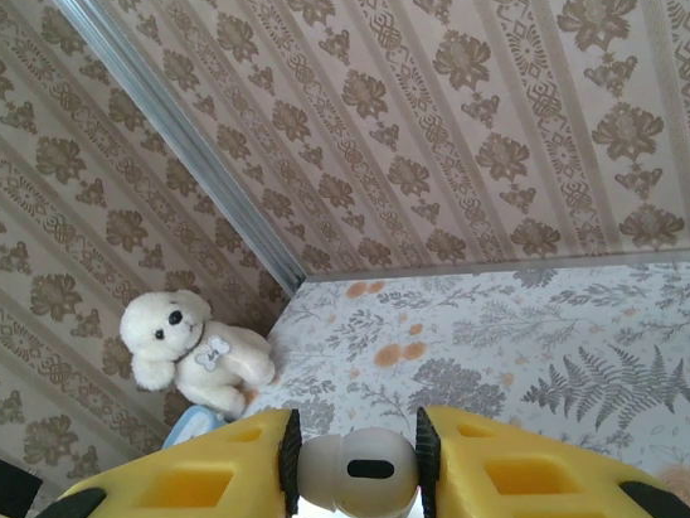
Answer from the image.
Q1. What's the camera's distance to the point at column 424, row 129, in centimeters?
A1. 63.3 cm

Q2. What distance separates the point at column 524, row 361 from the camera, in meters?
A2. 0.567 m

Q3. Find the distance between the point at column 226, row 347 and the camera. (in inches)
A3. 29.4 in

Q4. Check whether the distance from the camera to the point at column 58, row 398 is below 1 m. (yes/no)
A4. yes

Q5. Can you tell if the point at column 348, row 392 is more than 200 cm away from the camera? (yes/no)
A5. no

